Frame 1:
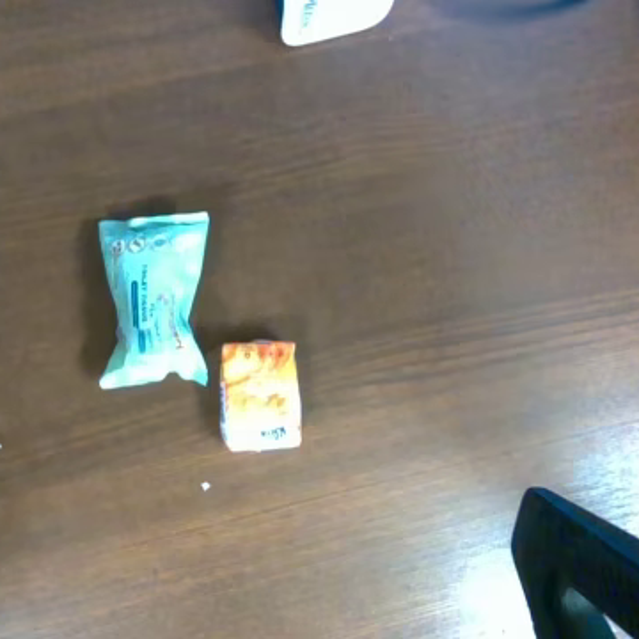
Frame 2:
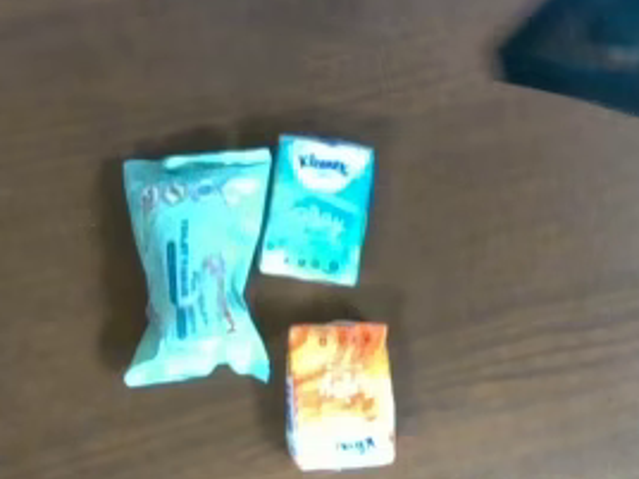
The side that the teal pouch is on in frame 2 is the left.
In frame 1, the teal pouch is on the left.
